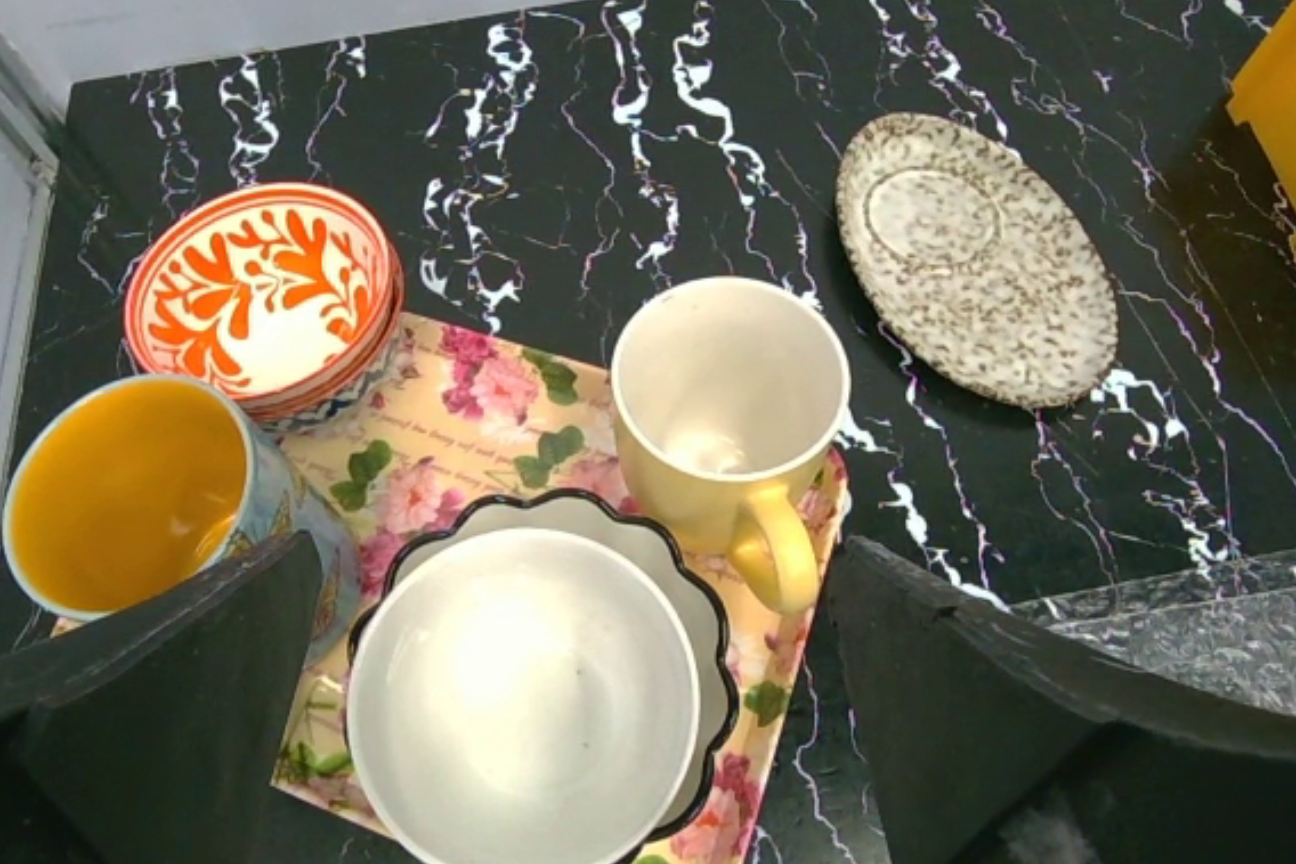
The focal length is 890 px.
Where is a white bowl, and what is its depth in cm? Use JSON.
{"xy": [523, 680], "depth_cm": 34.1}
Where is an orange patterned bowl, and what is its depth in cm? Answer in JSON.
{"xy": [265, 297], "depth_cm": 42.2}
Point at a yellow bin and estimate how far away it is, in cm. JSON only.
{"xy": [1269, 92], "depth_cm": 44.0}
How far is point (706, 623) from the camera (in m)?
0.323
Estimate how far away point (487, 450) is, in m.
0.409
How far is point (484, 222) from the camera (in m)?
0.475
